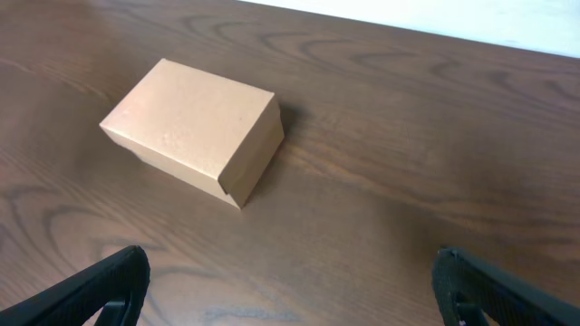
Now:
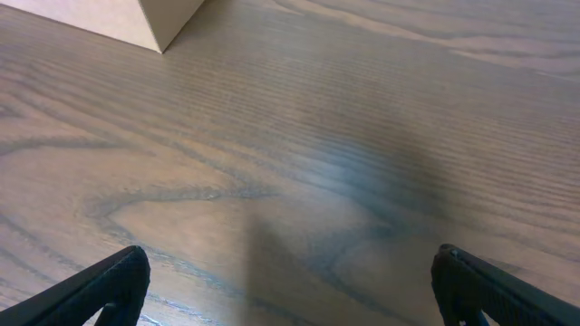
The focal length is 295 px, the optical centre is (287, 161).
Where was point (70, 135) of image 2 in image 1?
[191, 266]
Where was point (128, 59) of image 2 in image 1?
[221, 212]
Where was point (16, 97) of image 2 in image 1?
[164, 237]
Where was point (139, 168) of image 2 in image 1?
[226, 293]
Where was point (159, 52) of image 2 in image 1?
[239, 208]
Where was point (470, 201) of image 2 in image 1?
out of view
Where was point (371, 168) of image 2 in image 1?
[361, 309]
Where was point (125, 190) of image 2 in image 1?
[218, 306]
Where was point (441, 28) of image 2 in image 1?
[433, 192]
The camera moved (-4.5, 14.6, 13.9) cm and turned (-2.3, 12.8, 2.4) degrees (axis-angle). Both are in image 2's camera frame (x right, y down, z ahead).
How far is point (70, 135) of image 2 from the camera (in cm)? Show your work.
Match in image 1: (191, 266)
Lens distortion: small
Corrected for the turn = (191, 266) rotated by (2.3, -12.8, -2.4) degrees = (118, 269)
Shift in y = 269 - 135 = 134 px
Pixels from centre = 269 - 161 = 108 px
Depth = (focal length * move down - pixels from centre * move ahead) / shift = (295 * 14.6 - 108 * 13.9) / 134 = (4307 - 1501.2) / 134 = 2805.8 / 134 = 20.9 cm
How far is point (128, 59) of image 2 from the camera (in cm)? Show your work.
Match in image 1: (221, 212)
Lens distortion: small
Corrected for the turn = (221, 212) rotated by (2.3, -12.8, -2.4) degrees = (150, 208)
Shift in y = 208 - 59 = 149 px
Pixels from centre = 208 - 161 = 47 px
Depth = (focal length * move down - pixels from centre * move ahead) / shift = (295 * 14.6 - 47 * 13.9) / 149 = (4307 - 653.3) / 149 = 3653.7 / 149 = 24.5 cm
